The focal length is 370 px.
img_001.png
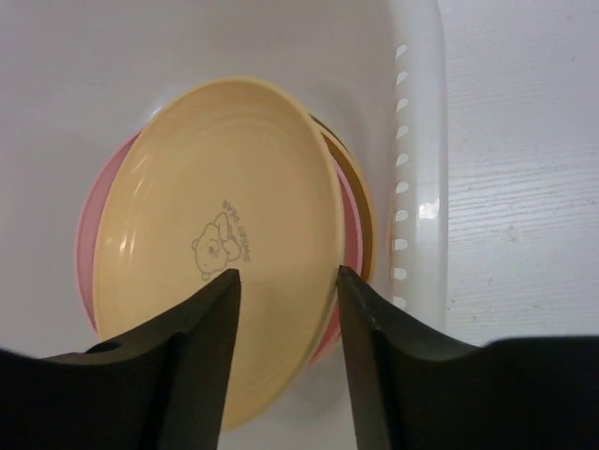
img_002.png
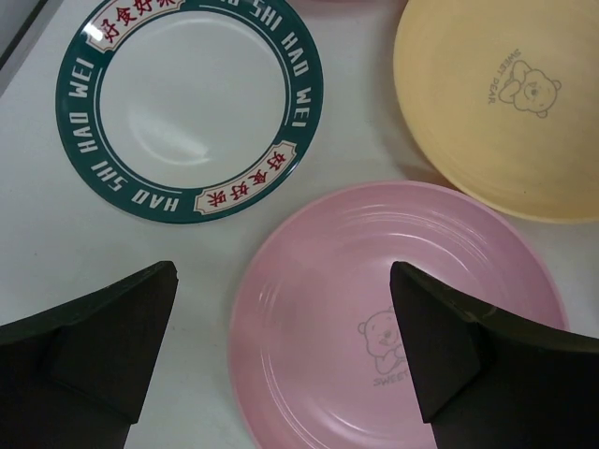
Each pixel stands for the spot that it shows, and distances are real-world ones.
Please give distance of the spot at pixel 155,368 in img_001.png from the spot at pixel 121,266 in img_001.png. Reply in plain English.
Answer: The distance from the spot at pixel 155,368 in img_001.png to the spot at pixel 121,266 in img_001.png is 7.8 inches.
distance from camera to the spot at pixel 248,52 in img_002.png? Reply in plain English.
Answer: The camera's distance to the spot at pixel 248,52 in img_002.png comes out to 10.2 inches.
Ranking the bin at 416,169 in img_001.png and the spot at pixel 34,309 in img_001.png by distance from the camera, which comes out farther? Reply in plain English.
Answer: Looking at the bin at 416,169 in img_001.png and the spot at pixel 34,309 in img_001.png, the one further back is the spot at pixel 34,309 in img_001.png.
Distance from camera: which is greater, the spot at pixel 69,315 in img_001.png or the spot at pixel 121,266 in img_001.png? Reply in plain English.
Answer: Between the spot at pixel 121,266 in img_001.png and the spot at pixel 69,315 in img_001.png, the one that lies farther from the camera is the spot at pixel 69,315 in img_001.png.
